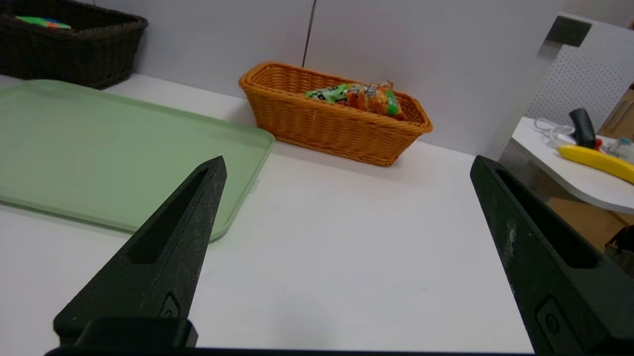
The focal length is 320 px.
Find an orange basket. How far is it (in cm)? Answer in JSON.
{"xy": [329, 127], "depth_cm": 47.5}
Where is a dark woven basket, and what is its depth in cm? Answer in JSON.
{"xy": [82, 56], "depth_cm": 46.9}
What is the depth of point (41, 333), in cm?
19.8
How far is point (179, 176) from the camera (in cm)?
36.7
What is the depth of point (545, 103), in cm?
118.1
